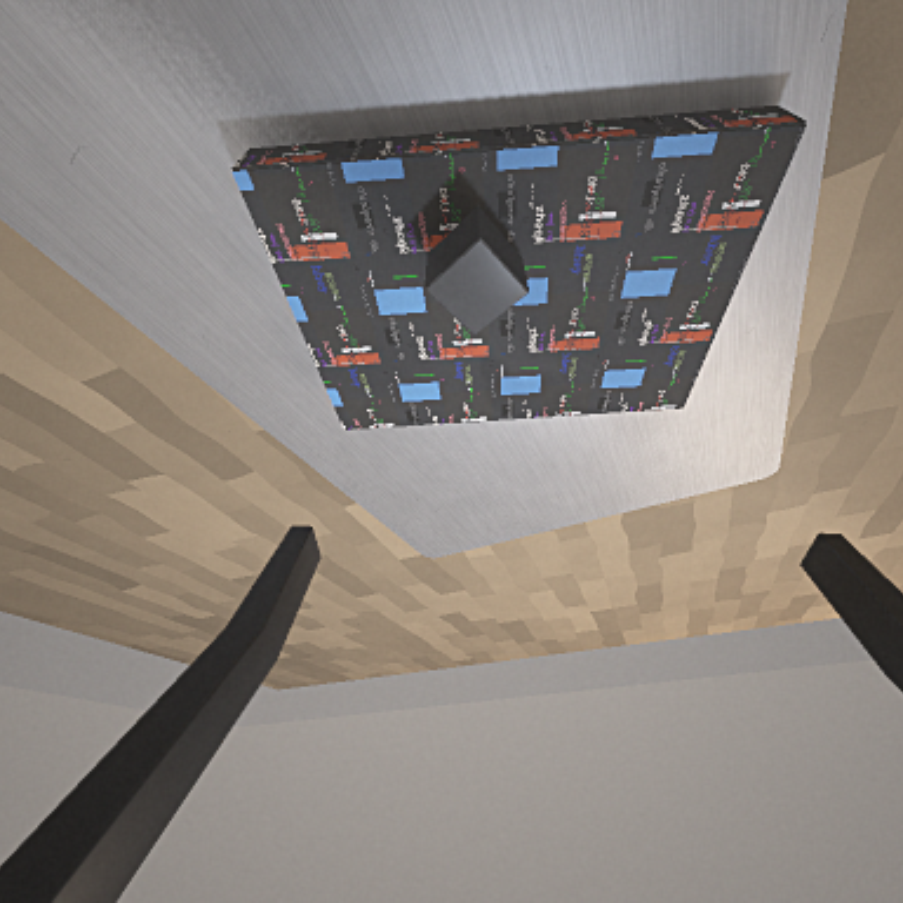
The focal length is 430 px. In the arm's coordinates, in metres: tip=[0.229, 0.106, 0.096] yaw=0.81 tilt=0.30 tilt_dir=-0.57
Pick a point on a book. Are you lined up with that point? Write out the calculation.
Book: at (584, 233)
Where the gripper would land: (513, 279)
Error right in the picture ≈ 0.033 m
Error up in the picture ≈ 0.003 m
Picture right, in the arm's axes = (cos(yaw), sin(yaw)) = (cos(0.81), sin(0.81)) = (0.689, 0.724)
Picture up, in the arm's axes = (-sin(yaw), cos(yaw)) = (-0.724, 0.689)
Move = error right × picture right + error up × picture up = 0.033 × (0.689, 0.724) + 0.003 × (-0.724, 0.689) = (0.021, 0.026) m
New position = tip + move = (0.229, 0.106) + (0.021, 0.026) = (0.250, 0.132) m
Distance to move = √(0.021² + 0.026²) = 0.033 m
Lined up (within 0.02 m)? 0.033 ≥ 0.02, so no
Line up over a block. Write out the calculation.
Block: at (476, 271)
Where the gripper would land: (513, 279)
Error right in the picture ≈ -0.014 m
Error up in the picture ≈ 0.003 m
Picture right, in the arm's axes = (cos(yaw), sin(yaw)) = (cos(0.81), sin(0.81)) = (0.689, 0.724)
Picture up, in the arm's axes = (-sin(yaw), cos(yaw)) = (-0.724, 0.689)
Move = error right × picture right + error up × picture up = -0.014 × (0.689, 0.724) + 0.003 × (-0.724, 0.689) = (-0.012, -0.008) m
New position = tip + move = (0.229, 0.106) + (-0.012, -0.008) = (0.217, 0.098) m
Distance to move = √((-0.012)² + (-0.008)²) = 0.014 m
Lined up before the move (within 0.02 m)? 0.014 < 0.02, so yes
